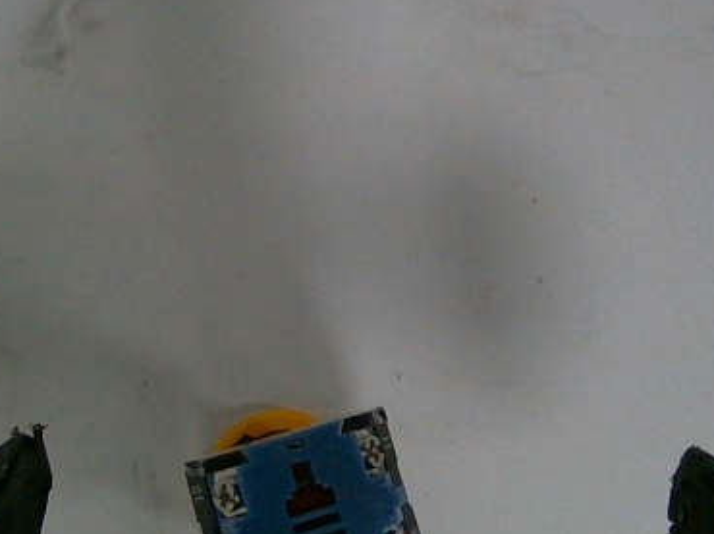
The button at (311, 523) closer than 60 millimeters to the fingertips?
Yes.
